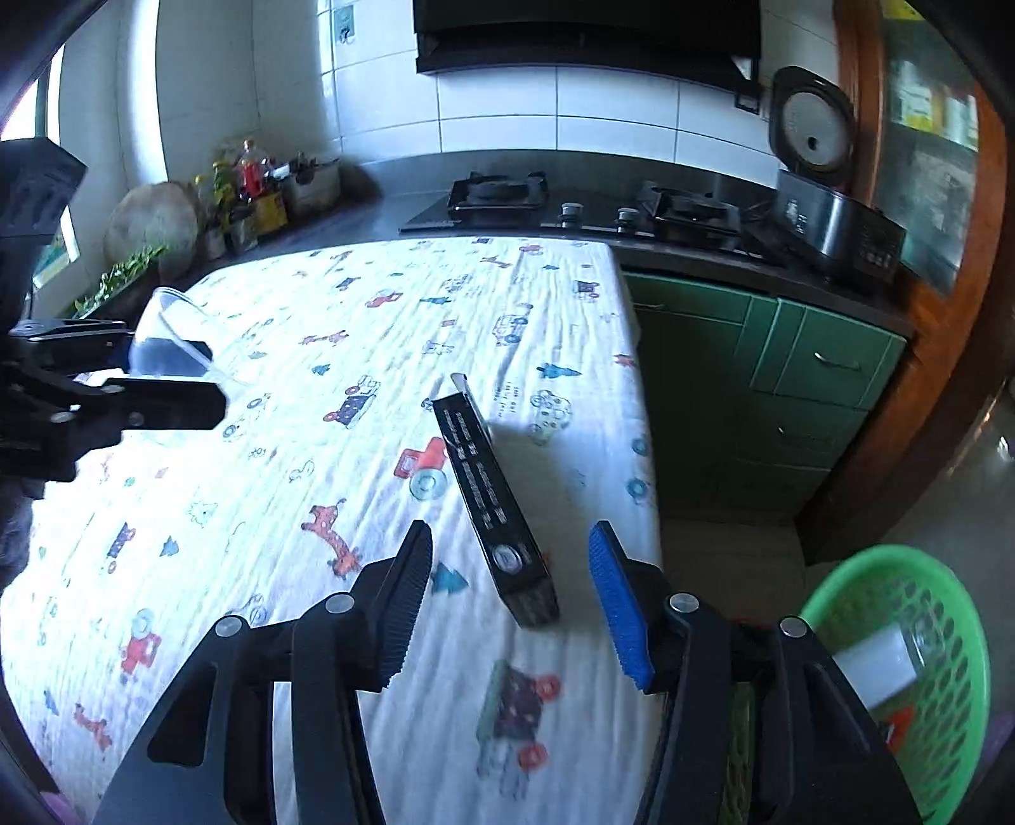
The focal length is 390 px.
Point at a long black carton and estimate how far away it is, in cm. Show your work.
Pixel: (491, 501)
Edges: (469, 512), (513, 496)
Size in the image = √((513 − 469)² + (512 − 496)²) = 47 px
Real size ≈ 1.8 cm
Distance from the camera = focal length × real size ÷ size in the image = 390 × 1.8 ÷ 47 = 14.9 cm
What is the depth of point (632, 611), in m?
0.08
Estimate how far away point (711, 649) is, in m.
0.06
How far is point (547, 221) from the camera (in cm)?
65.5
